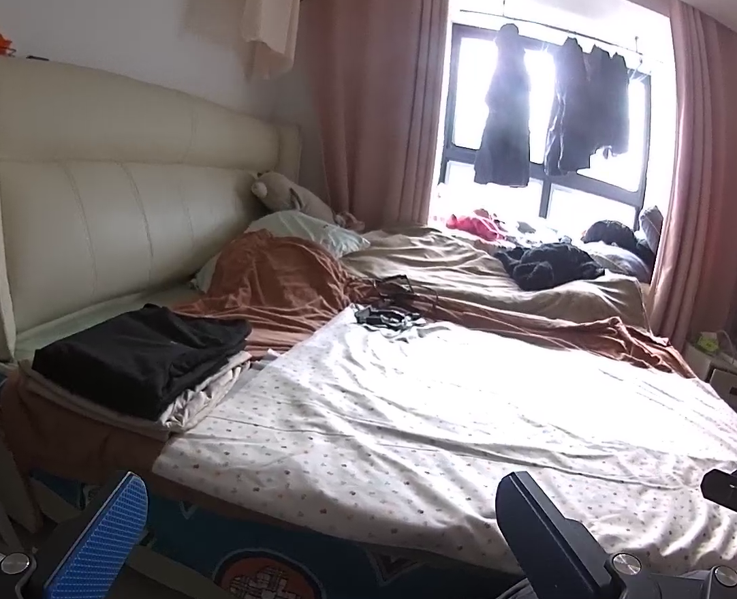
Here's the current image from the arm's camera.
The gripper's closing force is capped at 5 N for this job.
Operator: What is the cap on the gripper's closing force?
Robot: 5 N
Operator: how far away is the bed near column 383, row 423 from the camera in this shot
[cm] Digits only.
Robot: 60.0
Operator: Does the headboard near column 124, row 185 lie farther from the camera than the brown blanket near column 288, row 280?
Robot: no
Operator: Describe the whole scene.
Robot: A bed with a cream padded headboard is covered with a white spotted sheet, reddish-brown fabric and a folded dark pile. Behind it, dark clothes hang in front of a bright window framed by pink curtains. Parts of a gripper, one with a blue textured pad, show along the bottom edge.
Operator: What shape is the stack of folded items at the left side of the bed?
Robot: It is a low, roughly rectangular pile.
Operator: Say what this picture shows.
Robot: A bedroom with a large bed covered in rumpled bedding and clothes, seen from behind a dark gripper.
